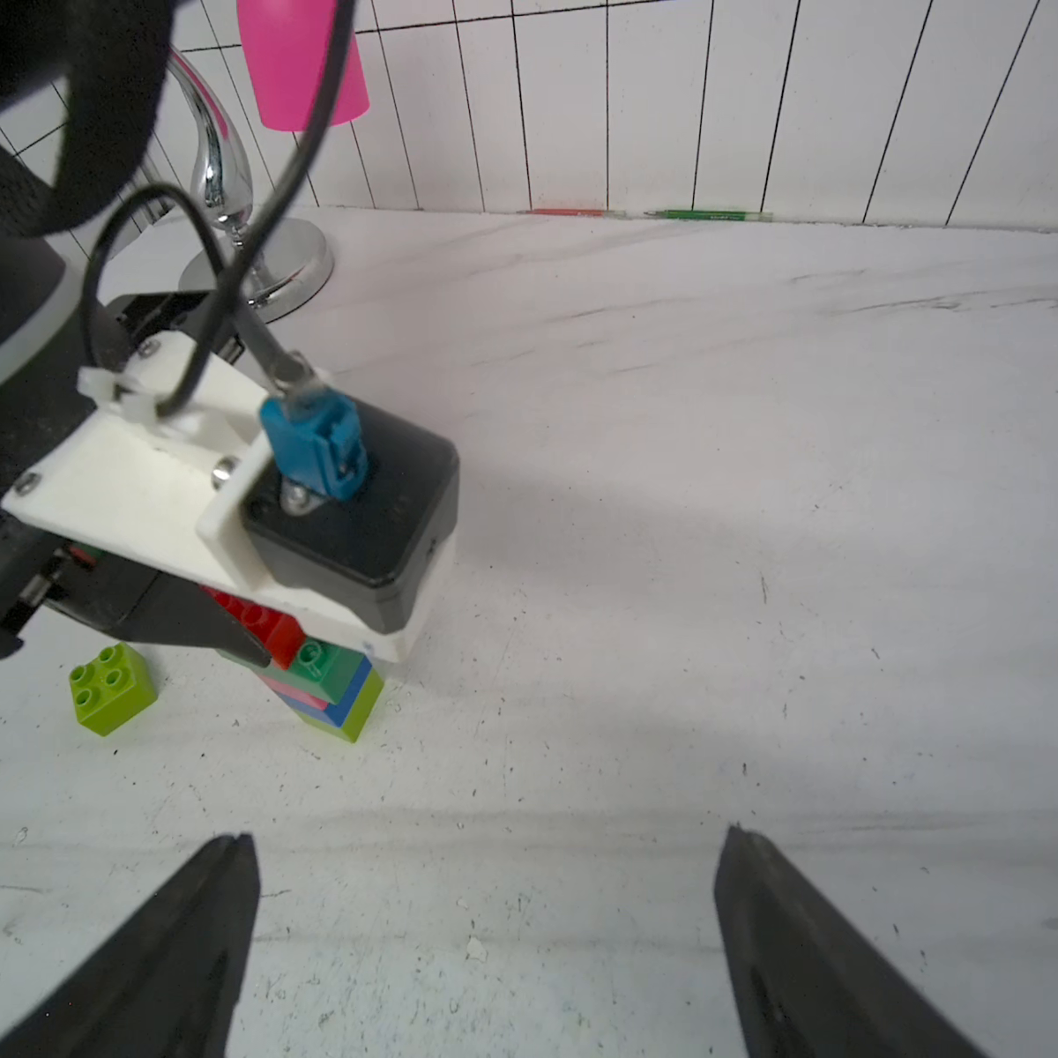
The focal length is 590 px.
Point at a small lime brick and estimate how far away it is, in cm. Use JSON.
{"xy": [110, 681], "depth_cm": 30.8}
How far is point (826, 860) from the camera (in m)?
0.225
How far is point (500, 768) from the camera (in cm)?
26.7
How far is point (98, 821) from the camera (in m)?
0.286
